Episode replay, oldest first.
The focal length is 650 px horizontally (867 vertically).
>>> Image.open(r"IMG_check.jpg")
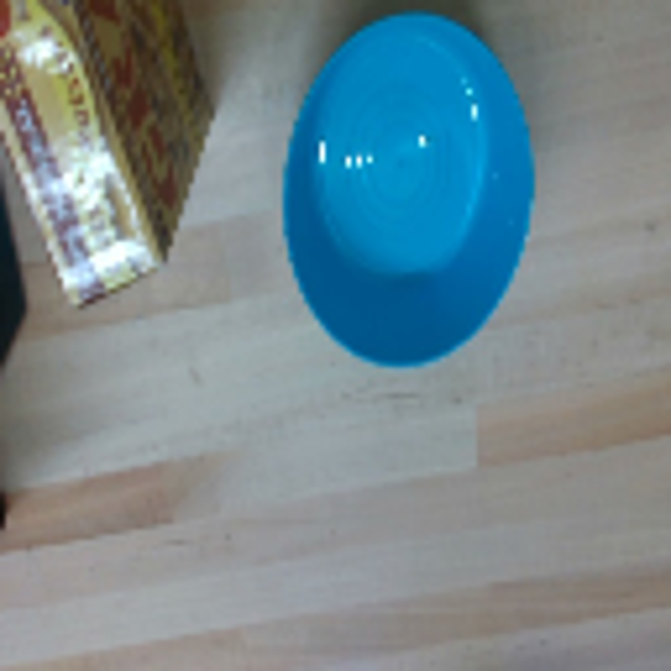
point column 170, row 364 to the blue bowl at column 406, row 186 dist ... 16.3 centimeters
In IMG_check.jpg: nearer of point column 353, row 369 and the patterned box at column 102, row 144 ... the patterned box at column 102, row 144
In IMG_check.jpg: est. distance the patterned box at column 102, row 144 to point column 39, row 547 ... 30.0 centimeters
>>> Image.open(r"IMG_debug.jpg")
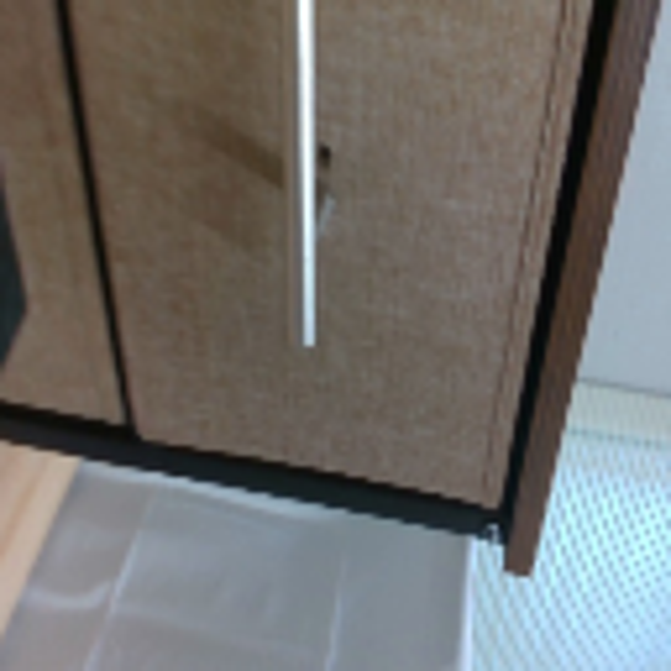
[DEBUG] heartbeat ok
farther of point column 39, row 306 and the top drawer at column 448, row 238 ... point column 39, row 306
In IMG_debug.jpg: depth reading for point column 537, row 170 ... 30.8 centimeters
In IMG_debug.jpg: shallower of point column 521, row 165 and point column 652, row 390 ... point column 521, row 165
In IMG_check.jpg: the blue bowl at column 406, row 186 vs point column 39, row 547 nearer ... the blue bowl at column 406, row 186
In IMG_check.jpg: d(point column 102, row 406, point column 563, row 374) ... 28.4 centimeters
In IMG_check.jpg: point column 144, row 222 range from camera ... 22.2 centimeters
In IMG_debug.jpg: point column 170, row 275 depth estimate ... 36.7 centimeters
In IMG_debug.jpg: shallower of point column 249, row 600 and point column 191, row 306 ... point column 191, row 306
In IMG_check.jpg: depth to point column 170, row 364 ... 39.6 centimeters
